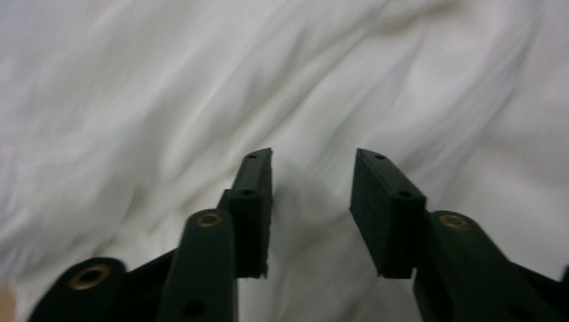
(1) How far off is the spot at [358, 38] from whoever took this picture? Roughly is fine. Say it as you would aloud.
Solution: Nineteen centimetres
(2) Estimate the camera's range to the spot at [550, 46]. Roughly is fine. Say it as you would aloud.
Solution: Sixteen centimetres
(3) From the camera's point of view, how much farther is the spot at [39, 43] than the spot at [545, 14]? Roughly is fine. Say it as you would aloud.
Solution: Seven centimetres
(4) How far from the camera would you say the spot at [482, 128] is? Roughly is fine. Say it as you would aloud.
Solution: Fifteen centimetres
